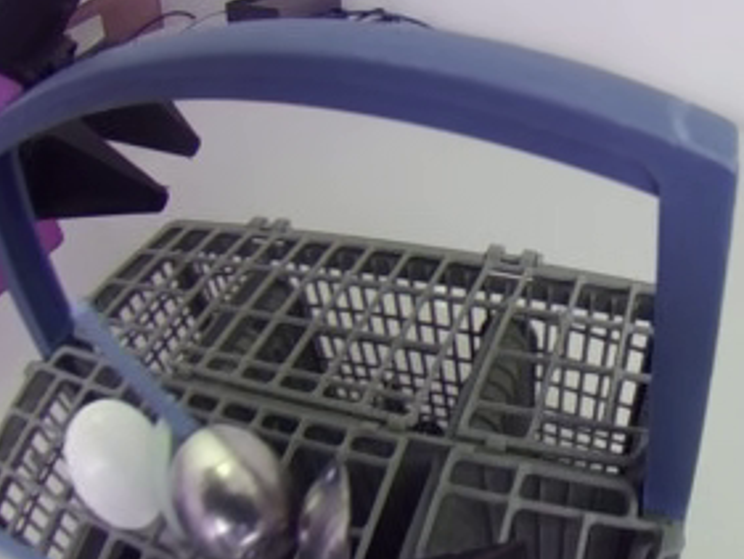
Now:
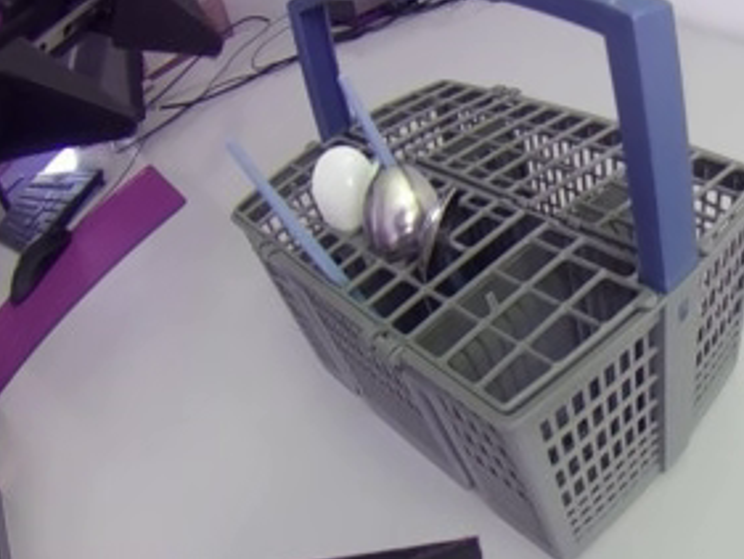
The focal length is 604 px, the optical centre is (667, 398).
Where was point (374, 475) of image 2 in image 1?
out of view
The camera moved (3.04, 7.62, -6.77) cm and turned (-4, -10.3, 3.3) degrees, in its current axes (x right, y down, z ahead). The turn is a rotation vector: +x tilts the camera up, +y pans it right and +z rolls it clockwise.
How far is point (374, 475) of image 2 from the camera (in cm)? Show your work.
Match in image 1: out of view, so can't triangulate
Depth by eye ≈ 28.3 cm
